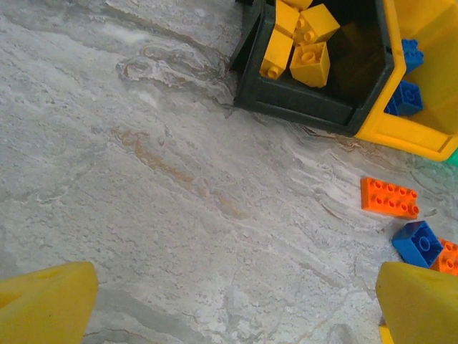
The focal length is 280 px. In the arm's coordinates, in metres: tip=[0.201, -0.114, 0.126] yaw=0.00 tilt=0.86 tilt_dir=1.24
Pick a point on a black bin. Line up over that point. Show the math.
Black bin: pixel (338, 107)
Where the gripper would land: (175, 277)
Offset right in the image ≈ 0.122 m
Offset up in the image ≈ 0.139 m
Image right, in the arm's axes = (cos(yaw), sin(yaw)) = (cos(0.00), sin(0.00)) = (1.000, 0.000)
Image up, in the arm's axes = (-sin(yaw), cos(yaw)) = (0.000, 1.000)
Move = offset right × image right + offset up × image up = 0.122 × (1.000, 0.000) + 0.139 × (0.000, 1.000) = (0.122, 0.139) m
Goal = tip + move = (0.201, -0.114) + (0.122, 0.139) = (0.323, 0.025) m
Distance to move = √(0.122² + 0.139²) = 0.185 m
Already lined up (within 0.02 m)? 0.185 ≥ 0.02, so no
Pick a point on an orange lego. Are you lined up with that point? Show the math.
Orange lego: pixel (388, 198)
Where the gripper would land: (175, 277)
Offset right in the image ≈ 0.203 m
Offset up in the image ≈ 0.074 m
Image right, in the arm's axes = (cos(yaw), sin(yaw)) = (cos(0.00), sin(0.00)) = (1.000, 0.000)
Image up, in the arm's axes = (-sin(yaw), cos(yaw)) = (0.000, 1.000)
Move = offset right × image right + offset up × image up = 0.203 × (1.000, 0.000) + 0.074 × (0.000, 1.000) = (0.203, 0.074) m
Goal = tip + move = (0.201, -0.114) + (0.203, 0.074) = (0.404, -0.040) m
Distance to move = √(0.203² + 0.074²) = 0.216 m
Lined up (within 0.02 m)? 0.216 ≥ 0.02, so no
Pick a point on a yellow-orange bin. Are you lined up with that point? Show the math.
Yellow-orange bin: pixel (426, 134)
Where the gripper would land: (175, 277)
Offset right in the image ≈ 0.230 m
Offset up in the image ≈ 0.134 m
Image right, in the arm's axes = (cos(yaw), sin(yaw)) = (cos(0.00), sin(0.00)) = (1.000, 0.000)
Image up, in the arm's axes = (-sin(yaw), cos(yaw)) = (0.000, 1.000)
Move = offset right × image right + offset up × image up = 0.230 × (1.000, 0.000) + 0.134 × (0.000, 1.000) = (0.230, 0.134) m
Goal = tip + move = (0.201, -0.114) + (0.230, 0.134) = (0.431, 0.020) m
Distance to move = √(0.230² + 0.134²) = 0.266 m
Lined up (within 0.02 m)? 0.266 ≥ 0.02, so no
